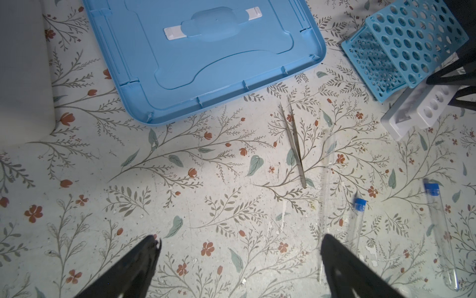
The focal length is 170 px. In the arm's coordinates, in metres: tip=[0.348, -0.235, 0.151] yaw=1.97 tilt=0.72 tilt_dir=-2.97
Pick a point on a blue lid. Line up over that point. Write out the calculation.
Blue lid: pixel (206, 64)
Going straight down, the gripper lands at: (217, 214)
Gap right in the image ≈ -0.023 m
Gap up in the image ≈ 0.203 m
Image right, in the arm's axes = (cos(yaw), sin(yaw)) = (cos(1.97), sin(1.97)) = (-0.389, 0.921)
Image up, in the arm's axes = (-sin(yaw), cos(yaw)) = (-0.921, -0.389)
Move = gap right × image right + gap up × image up = -0.023 × (-0.389, 0.921) + 0.203 × (-0.921, -0.389) = (-0.178, -0.100) m
New position = tip + move = (0.348, -0.235) + (-0.178, -0.100) = (0.170, -0.335) m
Distance to move = √((-0.178)² + (-0.100)²) = 0.204 m
Lined up before moving (within 0.02 m)? 0.204 ≥ 0.02, so no
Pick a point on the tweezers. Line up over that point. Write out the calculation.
Tweezers: pixel (295, 147)
Going straight down, the gripper lands at: (217, 214)
Gap right in the image ≈ 0.117 m
Gap up in the image ≈ 0.089 m
Image right, in the arm's axes = (cos(yaw), sin(yaw)) = (cos(1.97), sin(1.97)) = (-0.389, 0.921)
Image up, in the arm's axes = (-sin(yaw), cos(yaw)) = (-0.921, -0.389)
Move = gap right × image right + gap up × image up = 0.117 × (-0.389, 0.921) + 0.089 × (-0.921, -0.389) = (-0.127, 0.073) m
New position = tip + move = (0.348, -0.235) + (-0.127, 0.073) = (0.221, -0.162) m
Distance to move = √((-0.127)² + 0.073²) = 0.146 m
Lined up before moving (within 0.02 m)? 0.146 ≥ 0.02, so no
